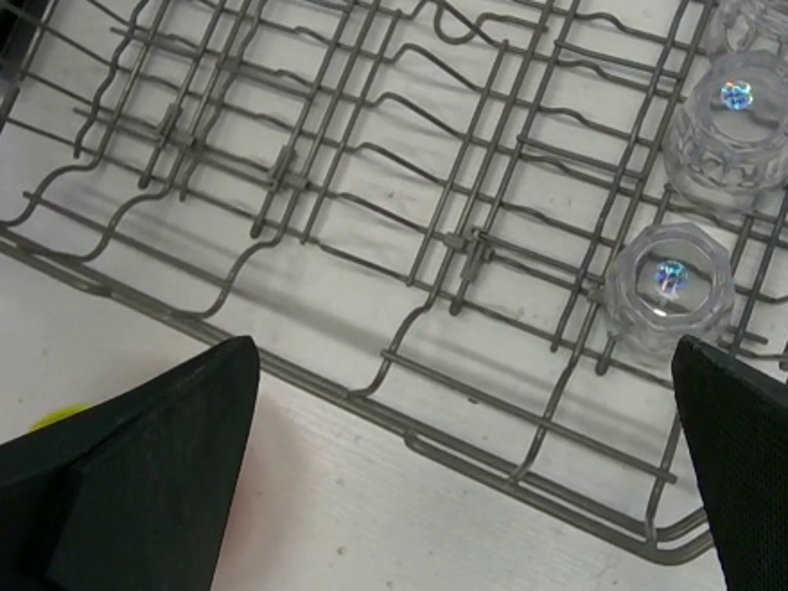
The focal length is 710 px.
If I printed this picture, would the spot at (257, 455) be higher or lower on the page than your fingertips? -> Lower
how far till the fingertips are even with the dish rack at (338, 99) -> Around 25.5 cm
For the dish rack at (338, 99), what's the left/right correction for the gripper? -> Left 7.6 cm
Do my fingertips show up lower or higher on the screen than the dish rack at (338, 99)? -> Lower
